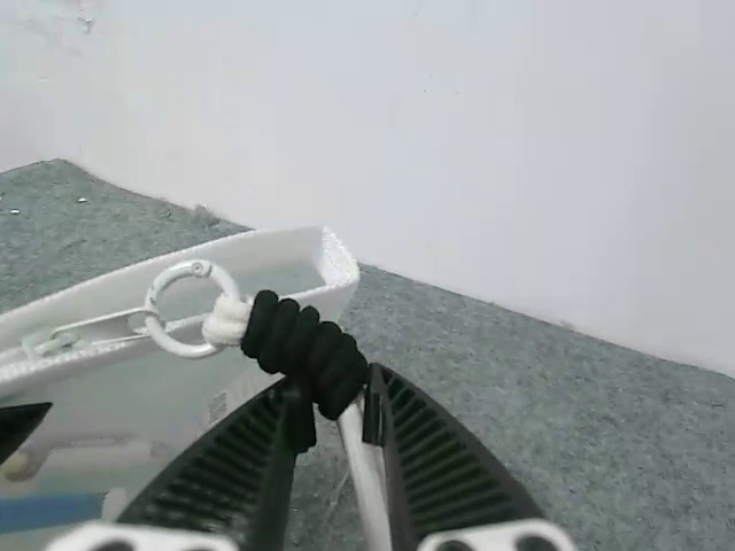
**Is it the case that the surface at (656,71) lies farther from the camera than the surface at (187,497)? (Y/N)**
Y

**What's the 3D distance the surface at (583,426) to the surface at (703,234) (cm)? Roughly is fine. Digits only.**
18

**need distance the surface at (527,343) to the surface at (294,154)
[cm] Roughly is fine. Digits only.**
29

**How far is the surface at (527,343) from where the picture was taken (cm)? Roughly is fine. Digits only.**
46

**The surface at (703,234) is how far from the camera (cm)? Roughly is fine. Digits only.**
42

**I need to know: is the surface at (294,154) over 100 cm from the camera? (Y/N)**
N

